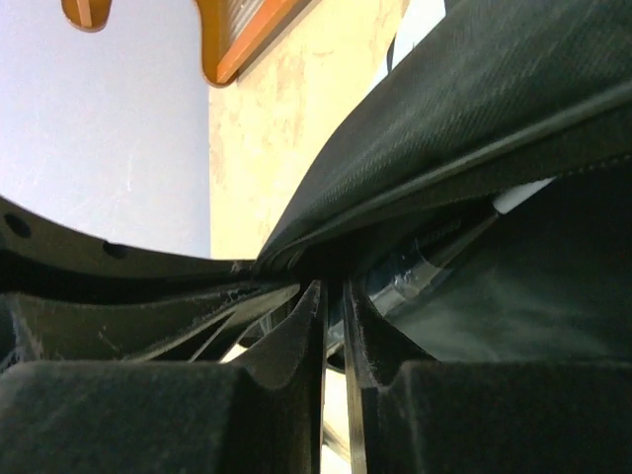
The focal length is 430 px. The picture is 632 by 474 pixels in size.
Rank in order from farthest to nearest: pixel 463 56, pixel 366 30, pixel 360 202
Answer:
pixel 366 30 > pixel 360 202 > pixel 463 56

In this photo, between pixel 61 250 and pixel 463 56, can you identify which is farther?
pixel 61 250

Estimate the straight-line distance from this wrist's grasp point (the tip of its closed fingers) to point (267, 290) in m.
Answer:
0.033

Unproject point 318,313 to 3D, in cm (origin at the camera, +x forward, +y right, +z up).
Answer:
(11.1, 0.1, -2.0)

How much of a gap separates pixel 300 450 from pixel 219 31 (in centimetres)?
52.0

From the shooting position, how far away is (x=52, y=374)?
35mm

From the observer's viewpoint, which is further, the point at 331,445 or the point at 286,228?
the point at 331,445

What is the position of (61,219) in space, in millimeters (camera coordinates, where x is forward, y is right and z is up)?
(657, -379, 26)

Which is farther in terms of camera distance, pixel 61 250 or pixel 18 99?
pixel 18 99

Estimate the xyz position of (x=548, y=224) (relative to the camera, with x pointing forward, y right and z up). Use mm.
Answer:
(139, 78, 4)

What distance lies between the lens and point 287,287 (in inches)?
6.95

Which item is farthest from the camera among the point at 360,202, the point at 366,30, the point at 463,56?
the point at 366,30

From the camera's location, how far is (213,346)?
6.57 inches

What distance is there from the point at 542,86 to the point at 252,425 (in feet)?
0.202

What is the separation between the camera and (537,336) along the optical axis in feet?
0.493

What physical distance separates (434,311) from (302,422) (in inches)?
5.55

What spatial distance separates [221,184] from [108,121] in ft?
0.707

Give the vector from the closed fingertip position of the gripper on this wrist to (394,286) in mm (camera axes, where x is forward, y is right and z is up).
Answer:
(28, 26, -3)

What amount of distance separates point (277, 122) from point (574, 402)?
0.382 meters

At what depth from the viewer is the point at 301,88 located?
1.103 feet

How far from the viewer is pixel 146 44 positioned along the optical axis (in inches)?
26.50

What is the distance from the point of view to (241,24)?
1.533 ft

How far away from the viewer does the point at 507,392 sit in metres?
0.032

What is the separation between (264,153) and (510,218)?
314 mm

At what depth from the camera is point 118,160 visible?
678 millimetres

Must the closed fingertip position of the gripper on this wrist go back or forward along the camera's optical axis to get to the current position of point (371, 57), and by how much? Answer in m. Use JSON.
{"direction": "forward", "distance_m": 0.094}

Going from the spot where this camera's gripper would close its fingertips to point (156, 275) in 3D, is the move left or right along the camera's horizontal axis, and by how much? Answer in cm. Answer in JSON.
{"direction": "left", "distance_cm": 6.0}
